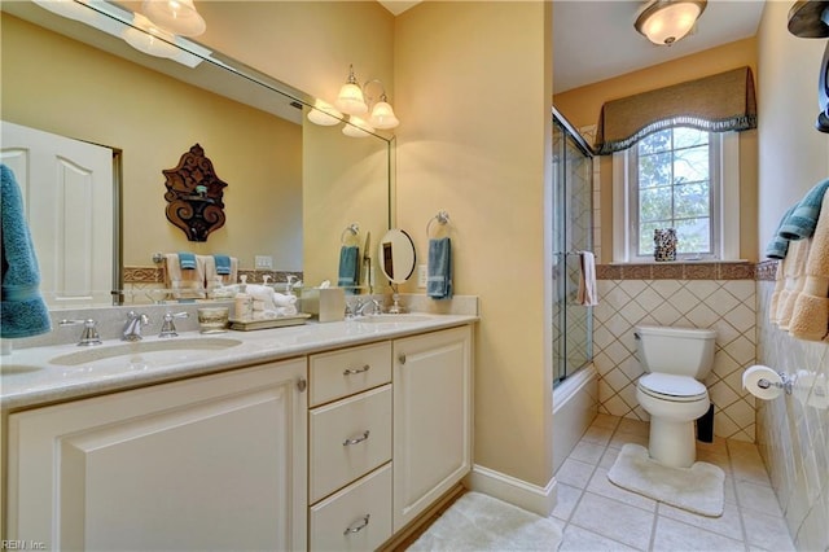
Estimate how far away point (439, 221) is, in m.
1.977
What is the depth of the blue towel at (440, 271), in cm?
190.7
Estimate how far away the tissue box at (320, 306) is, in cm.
171.3
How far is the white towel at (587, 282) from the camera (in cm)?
234.8
